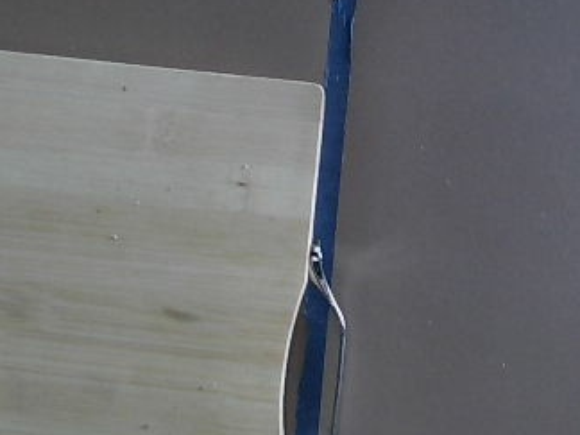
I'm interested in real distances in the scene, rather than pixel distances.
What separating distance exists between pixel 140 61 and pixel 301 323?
0.130 metres

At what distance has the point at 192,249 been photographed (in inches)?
13.32

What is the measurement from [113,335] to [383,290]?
4.44 inches

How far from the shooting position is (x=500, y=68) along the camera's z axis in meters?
0.344

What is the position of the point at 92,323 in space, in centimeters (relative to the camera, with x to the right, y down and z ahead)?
(-8.0, 4.3, 34.0)

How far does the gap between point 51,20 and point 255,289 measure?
143 mm

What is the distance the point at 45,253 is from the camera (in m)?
0.341

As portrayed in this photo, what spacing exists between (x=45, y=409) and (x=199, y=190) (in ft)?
0.355

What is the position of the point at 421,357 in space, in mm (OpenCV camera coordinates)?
(55, 59, 349)

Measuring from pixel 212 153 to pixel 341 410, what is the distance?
12.1cm

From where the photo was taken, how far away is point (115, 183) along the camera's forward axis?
0.340 metres

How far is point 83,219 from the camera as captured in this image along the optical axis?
34.0 centimetres

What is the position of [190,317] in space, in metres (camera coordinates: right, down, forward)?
(-0.040, 0.041, 0.339)

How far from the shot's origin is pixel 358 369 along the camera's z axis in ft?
1.148

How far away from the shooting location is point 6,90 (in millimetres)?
343

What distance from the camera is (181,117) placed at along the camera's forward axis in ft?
1.110

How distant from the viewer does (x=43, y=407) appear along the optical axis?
13.46 inches

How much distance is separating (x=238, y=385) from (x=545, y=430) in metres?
0.130
